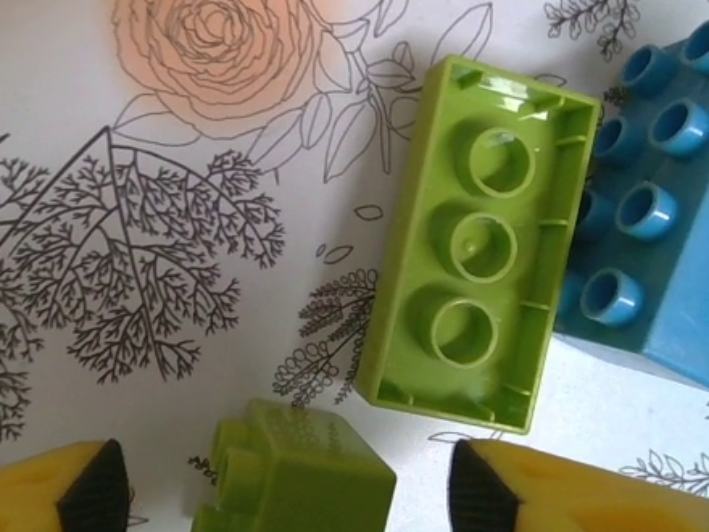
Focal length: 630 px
distance from camera to the upturned brick located at (482, 263)?

0.116 meters.

How wide do my fingers need to spread to hold the upturned brick located at (482, 263)?

0.032 meters.

Distance of the lime brick located at (295, 521) from the lens?

0.089 meters.

If I'm looking through this camera, how far away is the blue brick located at (690, 207)?

0.102 meters.

Determine the length of the upturned brick located at (482, 263).

0.064 meters.

